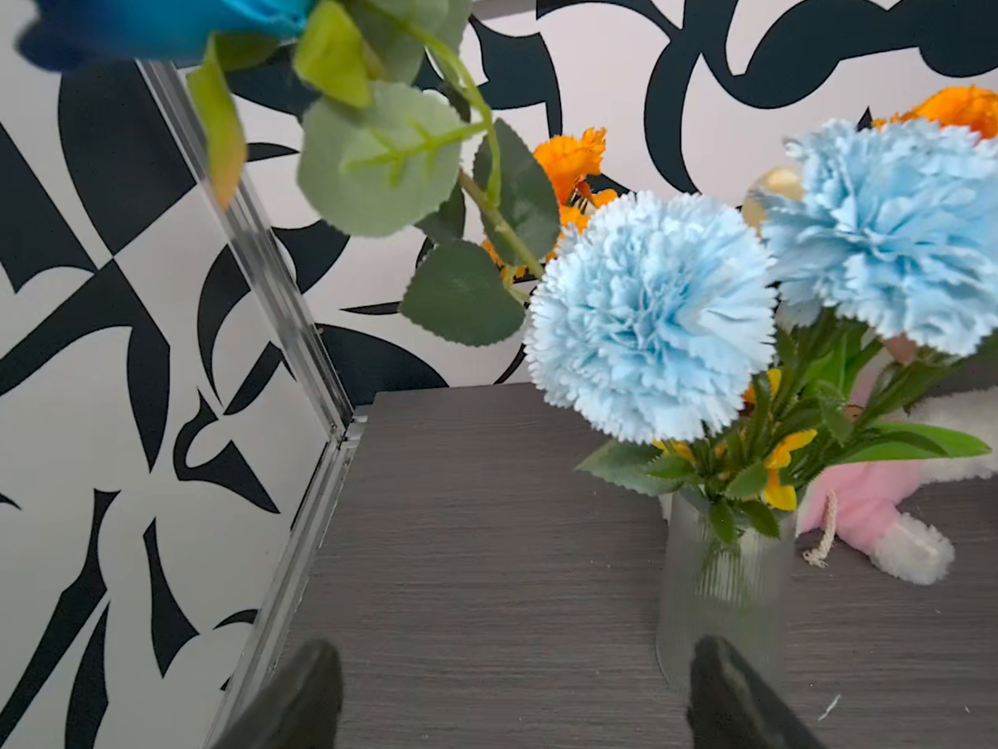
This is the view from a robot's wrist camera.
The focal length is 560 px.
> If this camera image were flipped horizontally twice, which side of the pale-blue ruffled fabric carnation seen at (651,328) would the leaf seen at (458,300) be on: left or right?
Left
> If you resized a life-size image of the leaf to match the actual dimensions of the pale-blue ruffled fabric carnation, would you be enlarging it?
Yes
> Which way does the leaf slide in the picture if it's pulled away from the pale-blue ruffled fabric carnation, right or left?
Left
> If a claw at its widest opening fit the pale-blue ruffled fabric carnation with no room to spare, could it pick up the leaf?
Yes
